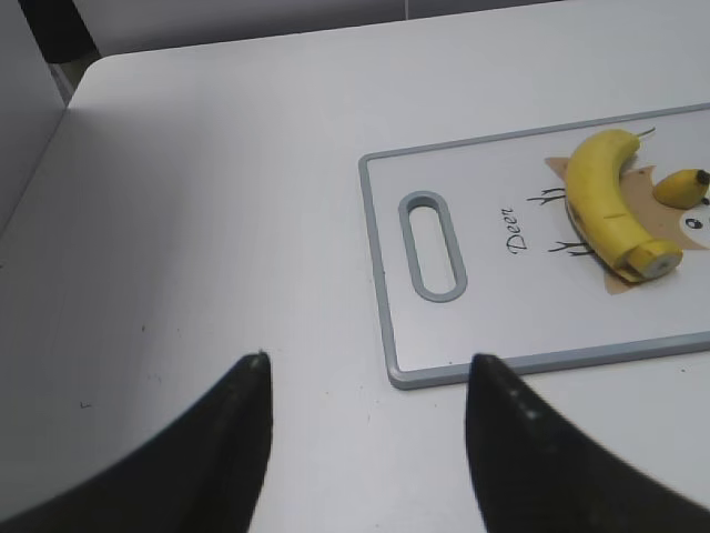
gap fingertips the banana near x=602, y=219 = 32cm
fingertip-to-cutting board near x=528, y=299 lateral offset = Right: 11cm
